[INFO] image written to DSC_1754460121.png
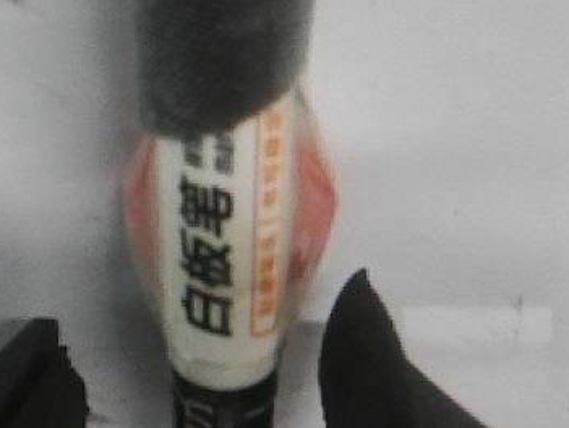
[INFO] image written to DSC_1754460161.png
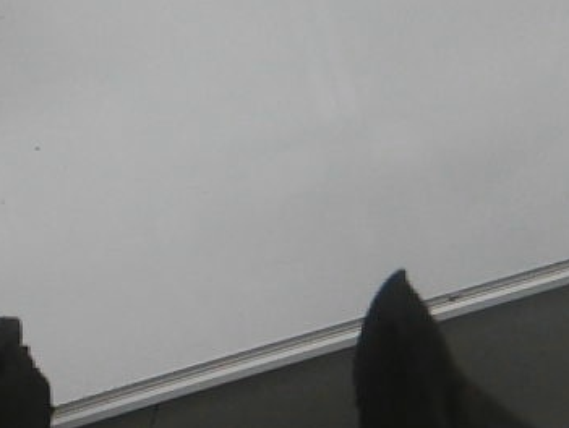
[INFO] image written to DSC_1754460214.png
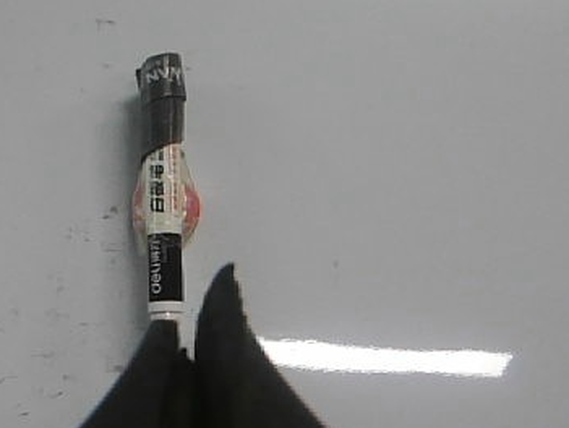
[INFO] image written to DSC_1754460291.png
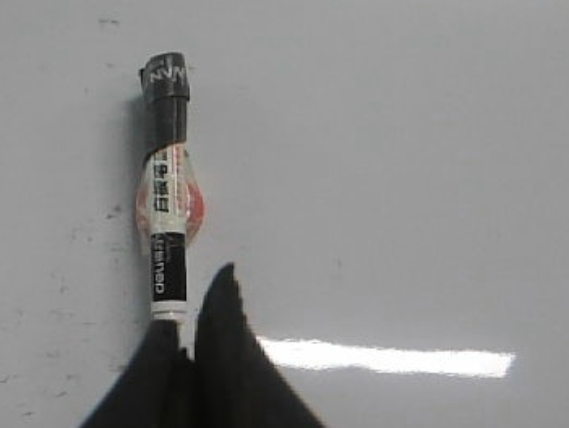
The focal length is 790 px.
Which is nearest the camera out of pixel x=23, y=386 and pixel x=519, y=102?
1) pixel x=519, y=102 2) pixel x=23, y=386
2)
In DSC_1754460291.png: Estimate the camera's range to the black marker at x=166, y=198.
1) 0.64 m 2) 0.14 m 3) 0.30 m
3)
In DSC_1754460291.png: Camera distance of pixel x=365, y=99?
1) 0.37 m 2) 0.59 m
1)
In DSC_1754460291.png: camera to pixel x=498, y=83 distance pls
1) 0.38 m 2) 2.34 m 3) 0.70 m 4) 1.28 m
1)
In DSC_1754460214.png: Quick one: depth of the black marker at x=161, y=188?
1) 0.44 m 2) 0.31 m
2)
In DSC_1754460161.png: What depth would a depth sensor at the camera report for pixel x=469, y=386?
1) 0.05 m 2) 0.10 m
2)
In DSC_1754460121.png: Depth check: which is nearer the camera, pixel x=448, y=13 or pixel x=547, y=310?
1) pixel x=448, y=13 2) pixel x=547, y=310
1)
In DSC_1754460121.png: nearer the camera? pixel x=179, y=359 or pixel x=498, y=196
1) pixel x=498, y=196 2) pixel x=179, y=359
2)
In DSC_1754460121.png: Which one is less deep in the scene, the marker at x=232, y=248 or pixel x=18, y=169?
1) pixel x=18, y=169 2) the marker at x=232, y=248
2)
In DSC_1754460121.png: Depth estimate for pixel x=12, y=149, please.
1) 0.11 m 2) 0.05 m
1)
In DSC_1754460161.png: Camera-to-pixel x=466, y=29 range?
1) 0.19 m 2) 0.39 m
2)
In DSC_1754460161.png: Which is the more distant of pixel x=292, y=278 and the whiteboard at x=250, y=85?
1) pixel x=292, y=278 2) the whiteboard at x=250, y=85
1)
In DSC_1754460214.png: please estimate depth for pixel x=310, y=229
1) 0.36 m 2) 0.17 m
1)
